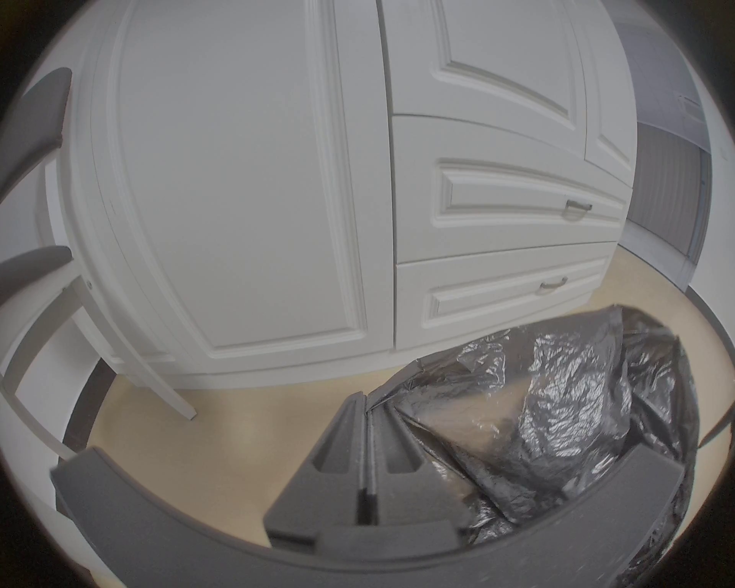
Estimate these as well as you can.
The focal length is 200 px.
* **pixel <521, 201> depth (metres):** 0.237
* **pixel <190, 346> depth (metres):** 0.285
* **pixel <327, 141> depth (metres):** 0.171
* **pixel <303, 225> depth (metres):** 0.217
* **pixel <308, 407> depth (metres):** 0.362
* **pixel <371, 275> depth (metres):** 0.270
